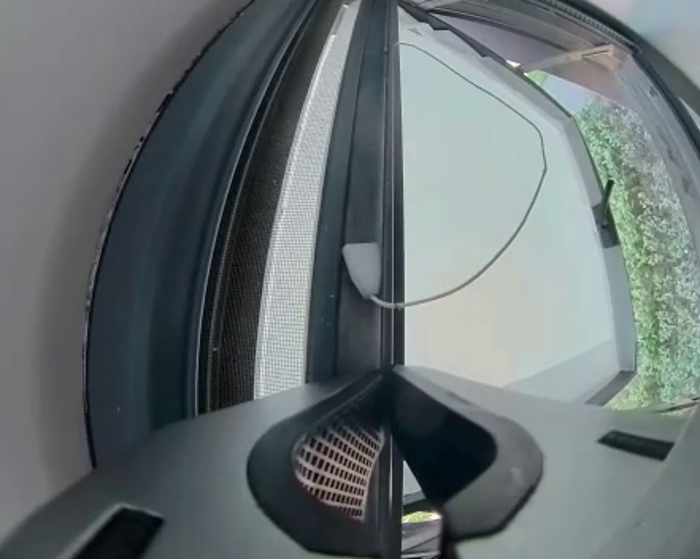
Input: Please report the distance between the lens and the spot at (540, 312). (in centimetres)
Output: 30.1 cm, roughly.
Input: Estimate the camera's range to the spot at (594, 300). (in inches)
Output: 14.3 in.
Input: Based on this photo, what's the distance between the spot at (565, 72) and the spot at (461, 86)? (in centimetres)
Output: Just about 44.5 cm.
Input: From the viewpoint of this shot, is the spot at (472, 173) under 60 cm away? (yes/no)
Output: Yes
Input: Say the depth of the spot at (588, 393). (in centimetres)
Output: Estimated at 29.4 cm.
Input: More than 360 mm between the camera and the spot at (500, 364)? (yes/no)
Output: No
